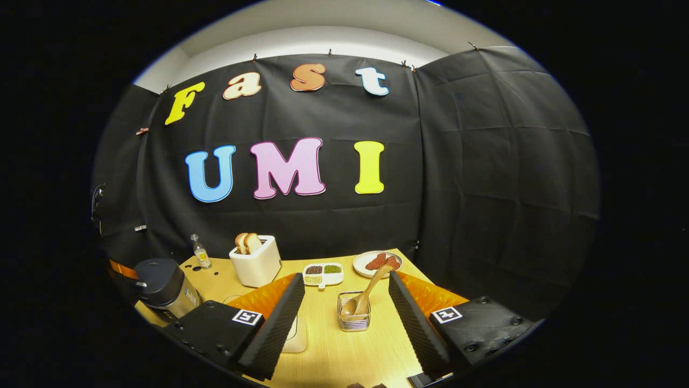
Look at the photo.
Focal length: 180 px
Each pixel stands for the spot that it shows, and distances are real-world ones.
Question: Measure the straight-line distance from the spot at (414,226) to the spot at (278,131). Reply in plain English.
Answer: Looks like 1.006m.

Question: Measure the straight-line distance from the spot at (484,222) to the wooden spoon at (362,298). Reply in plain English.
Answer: Looks like 0.719m.

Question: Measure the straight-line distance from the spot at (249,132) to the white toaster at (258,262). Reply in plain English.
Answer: Looks like 0.682m.

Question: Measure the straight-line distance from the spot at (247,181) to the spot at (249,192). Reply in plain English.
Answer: Looks like 0.061m.

